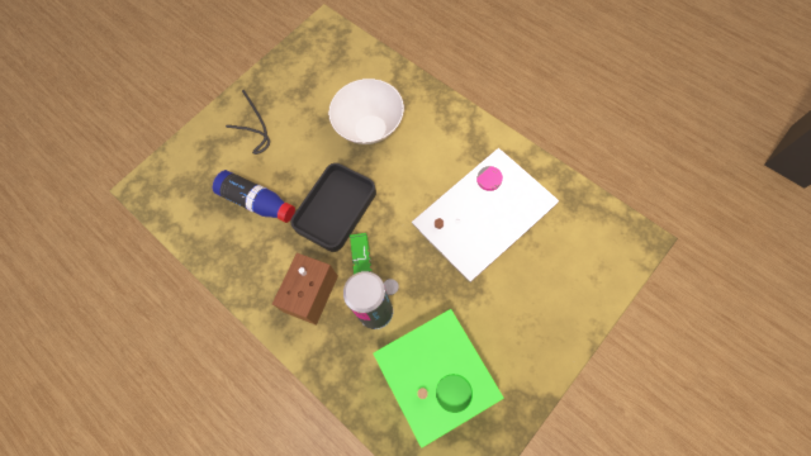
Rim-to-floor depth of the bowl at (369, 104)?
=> roughly 0.056 meters
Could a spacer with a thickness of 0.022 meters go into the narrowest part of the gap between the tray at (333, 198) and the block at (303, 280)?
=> yes
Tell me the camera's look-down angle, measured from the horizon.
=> roughly 68°
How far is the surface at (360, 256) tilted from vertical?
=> roughly 90°
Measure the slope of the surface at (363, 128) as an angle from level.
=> roughly 2°
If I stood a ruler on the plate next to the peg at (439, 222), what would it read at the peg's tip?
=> roughly 0.007 meters
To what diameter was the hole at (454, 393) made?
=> roughly 0.048 meters
